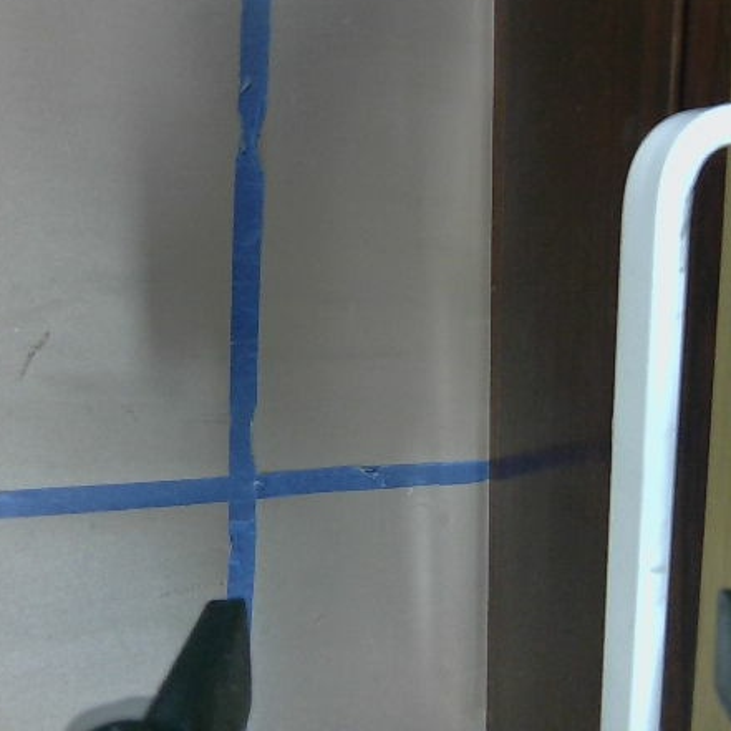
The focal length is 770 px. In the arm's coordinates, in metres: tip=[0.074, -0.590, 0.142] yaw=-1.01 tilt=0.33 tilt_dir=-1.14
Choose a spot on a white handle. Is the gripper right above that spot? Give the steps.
White handle: pixel (675, 150)
Going straight down, the gripper lands at: (329, 431)
Error right in the image: about 0.035 m
Error up in the image: about 0.093 m
Image right, in the arm's axes = (cos(yaw), sin(yaw)) = (cos(-1.01), sin(-1.01)) = (0.532, -0.847)
Image up, in the arm's axes = (-sin(yaw), cos(yaw)) = (0.847, 0.532)
Move = error right * image right + error up * image up = 0.035 * (0.532, -0.847) + 0.093 * (0.847, 0.532) = (0.097, 0.020) m
Goal = tip + move = (0.074, -0.590) + (0.097, 0.020) = (0.171, -0.570) m
Length of the move = sqrt(0.097^2 + 0.020^2) = 0.099 m
Lined up (within 0.02 m)? 0.099 >= 0.02, so no
